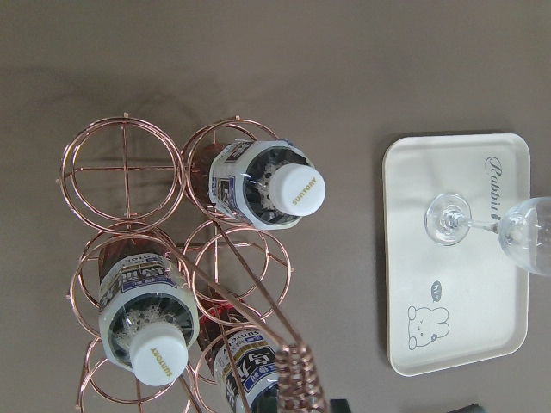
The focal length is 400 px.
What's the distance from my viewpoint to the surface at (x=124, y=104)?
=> 0.408 m
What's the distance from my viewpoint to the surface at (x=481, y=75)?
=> 0.521 m
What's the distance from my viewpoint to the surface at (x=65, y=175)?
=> 0.388 m
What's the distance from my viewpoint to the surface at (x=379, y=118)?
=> 0.487 m
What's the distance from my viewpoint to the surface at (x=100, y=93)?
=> 0.401 m
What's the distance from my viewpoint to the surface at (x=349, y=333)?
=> 0.501 m
